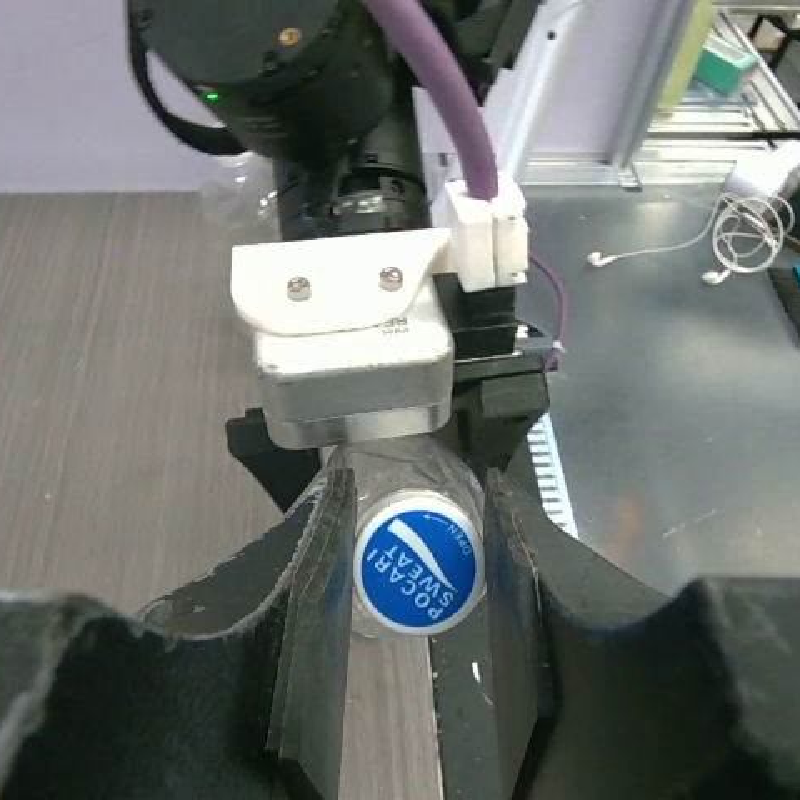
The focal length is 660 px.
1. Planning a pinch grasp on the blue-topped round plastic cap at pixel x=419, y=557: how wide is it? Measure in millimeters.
Approx. 18 millimeters
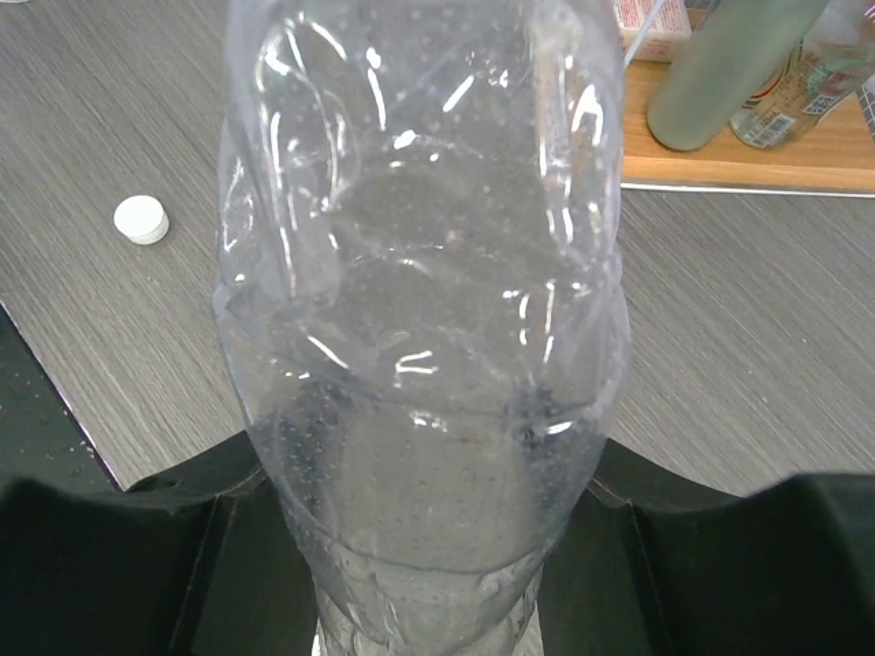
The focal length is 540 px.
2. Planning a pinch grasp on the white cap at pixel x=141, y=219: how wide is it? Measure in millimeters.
Approx. 34 millimeters
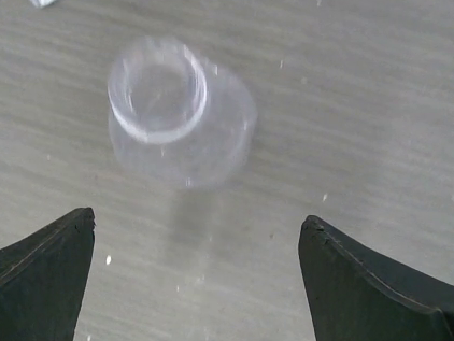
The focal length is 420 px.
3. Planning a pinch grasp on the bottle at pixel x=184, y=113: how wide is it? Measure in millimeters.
Approx. 121 millimeters
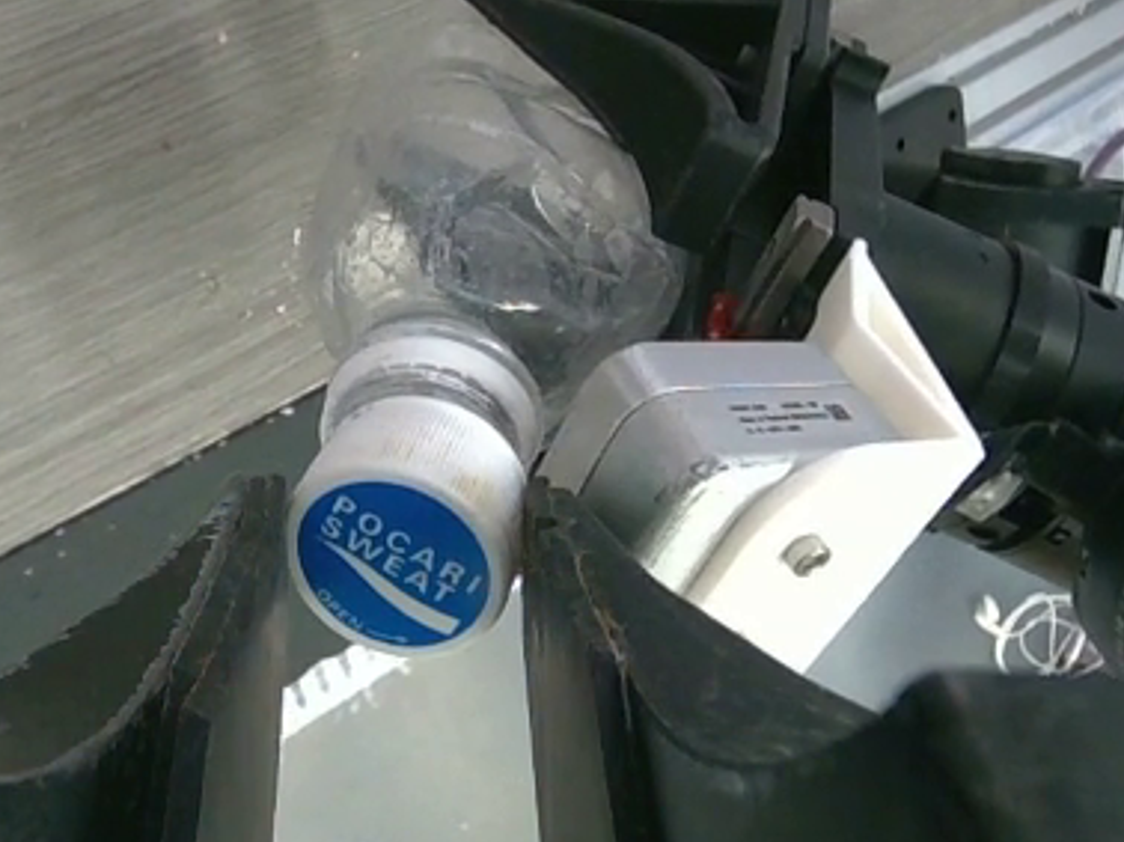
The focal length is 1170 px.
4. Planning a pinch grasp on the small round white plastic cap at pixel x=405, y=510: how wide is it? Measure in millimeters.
Approx. 26 millimeters
